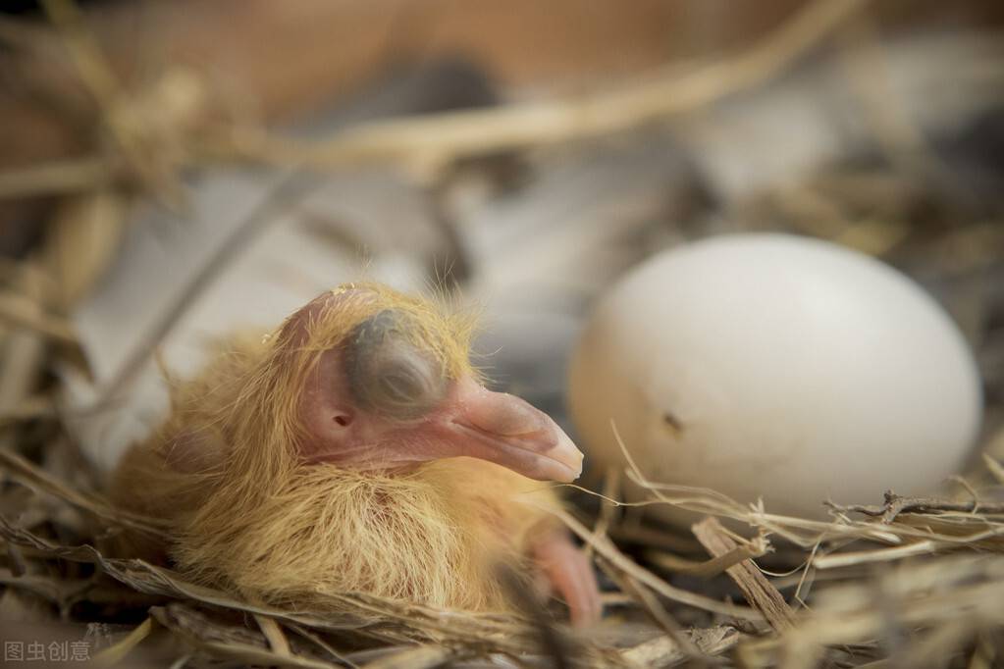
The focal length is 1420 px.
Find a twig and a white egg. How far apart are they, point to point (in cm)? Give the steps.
Twig: pixel (650, 577), depth ≈ 12.2 cm
White egg: pixel (777, 375), depth ≈ 13.7 cm
Difference in the image plane ≈ 2.2 cm
Depth difference = 13.7 − 12.2 = 1.5 cm
Distance = √(difference in the image plane² + depth difference²) = √(2.2² + 1.5²) = 2.7 cm
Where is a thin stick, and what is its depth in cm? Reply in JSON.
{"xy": [746, 576], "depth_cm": 12.7}
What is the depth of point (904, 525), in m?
0.127
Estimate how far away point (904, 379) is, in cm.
14.0
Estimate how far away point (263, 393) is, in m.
0.123
